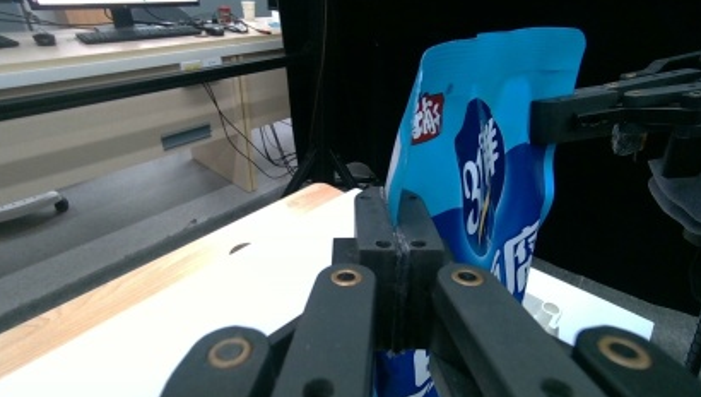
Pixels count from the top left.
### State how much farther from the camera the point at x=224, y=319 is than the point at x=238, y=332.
39.2 centimeters.

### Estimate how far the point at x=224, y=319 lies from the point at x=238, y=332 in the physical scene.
43.3 centimeters.

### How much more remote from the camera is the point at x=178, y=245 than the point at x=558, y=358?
144.5 centimeters.

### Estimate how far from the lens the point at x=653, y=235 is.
106.1 centimeters.

